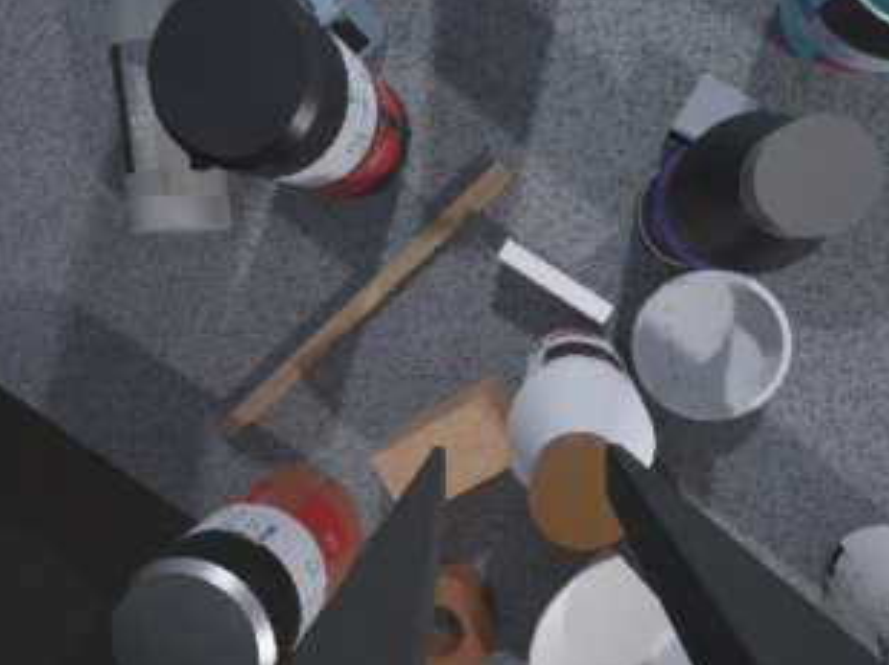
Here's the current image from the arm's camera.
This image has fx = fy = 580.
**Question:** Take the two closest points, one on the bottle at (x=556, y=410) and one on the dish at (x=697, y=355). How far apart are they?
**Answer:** 5 millimeters.

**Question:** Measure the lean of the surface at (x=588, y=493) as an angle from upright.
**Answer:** 90 deg.

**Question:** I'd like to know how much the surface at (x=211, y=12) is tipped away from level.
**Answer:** 0 deg.

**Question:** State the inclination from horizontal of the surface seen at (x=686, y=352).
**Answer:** 0 deg.

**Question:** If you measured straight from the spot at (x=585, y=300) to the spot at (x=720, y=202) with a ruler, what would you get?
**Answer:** 117 millimeters.

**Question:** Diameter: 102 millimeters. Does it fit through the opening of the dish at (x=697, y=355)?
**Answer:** No.

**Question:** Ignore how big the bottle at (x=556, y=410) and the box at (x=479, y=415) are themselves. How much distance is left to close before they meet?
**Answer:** 9 millimeters.

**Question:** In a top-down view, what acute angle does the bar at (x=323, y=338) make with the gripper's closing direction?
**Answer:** 41 deg.

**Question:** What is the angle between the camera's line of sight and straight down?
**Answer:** 14 deg.

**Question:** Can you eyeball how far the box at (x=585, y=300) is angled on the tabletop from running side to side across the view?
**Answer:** 32 deg.

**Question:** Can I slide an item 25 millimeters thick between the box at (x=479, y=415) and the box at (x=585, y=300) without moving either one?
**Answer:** Yes.

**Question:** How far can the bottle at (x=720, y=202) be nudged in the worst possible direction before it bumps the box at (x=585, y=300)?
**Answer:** 33 millimeters.

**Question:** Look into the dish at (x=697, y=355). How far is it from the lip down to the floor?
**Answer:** 17 millimeters.

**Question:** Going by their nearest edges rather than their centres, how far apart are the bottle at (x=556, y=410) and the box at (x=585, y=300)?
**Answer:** 8 millimeters.

